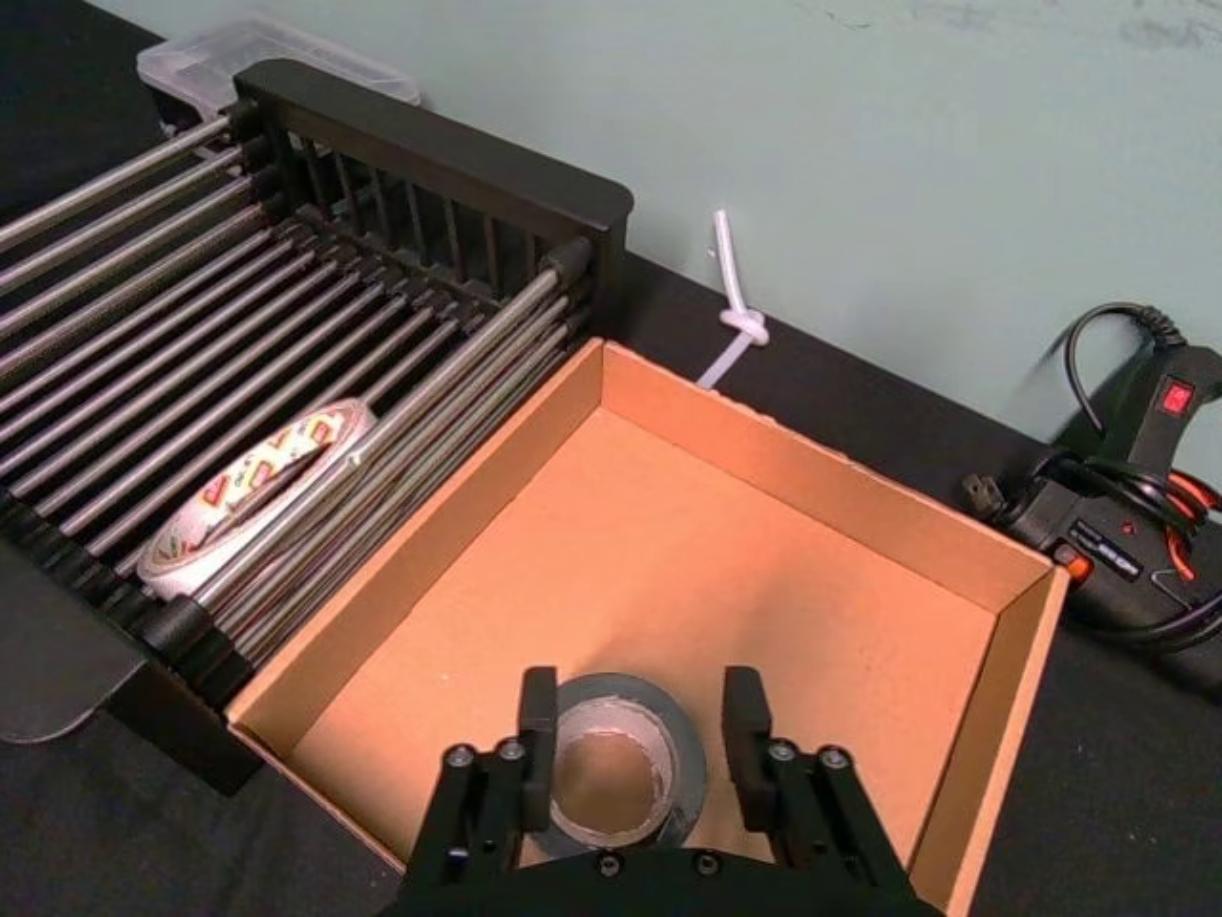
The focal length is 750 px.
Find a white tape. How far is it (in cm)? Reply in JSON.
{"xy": [260, 482], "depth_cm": 29.5}
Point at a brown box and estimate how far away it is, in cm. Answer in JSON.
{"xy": [646, 530], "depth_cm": 30.8}
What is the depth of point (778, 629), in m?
0.28
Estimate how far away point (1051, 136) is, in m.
0.27
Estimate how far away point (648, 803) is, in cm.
24.3
